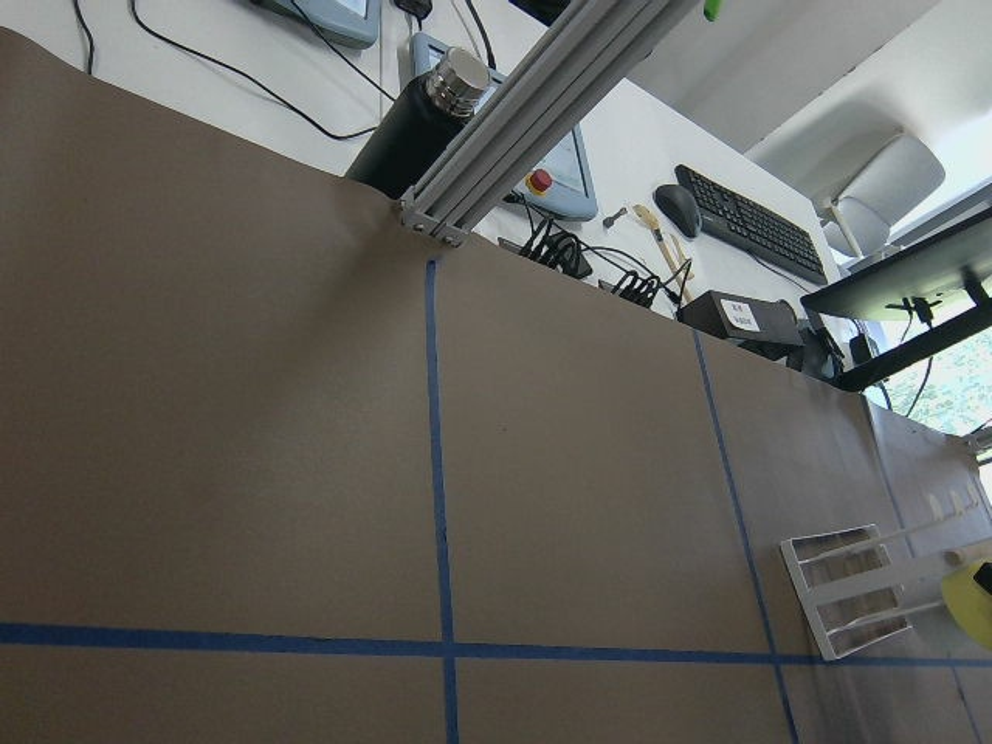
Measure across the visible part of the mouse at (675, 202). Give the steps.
Real span ≈ 10.0 cm
Endpoints: (659, 186), (700, 226)
Apparent span = √((700 − 659)² + (226 − 186)²) = 57 px
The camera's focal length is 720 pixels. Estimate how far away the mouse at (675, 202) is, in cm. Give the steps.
Distance = focal length × real span ÷ apparent span = 720 × 10.0 ÷ 57 = 126.3 cm
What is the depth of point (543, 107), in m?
0.56
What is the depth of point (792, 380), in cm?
102.4
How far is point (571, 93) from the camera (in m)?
0.55
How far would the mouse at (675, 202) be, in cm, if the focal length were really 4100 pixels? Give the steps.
Distance = focal length × real span ÷ apparent span = 4100 × 10.0 ÷ 57 = 719.3 cm
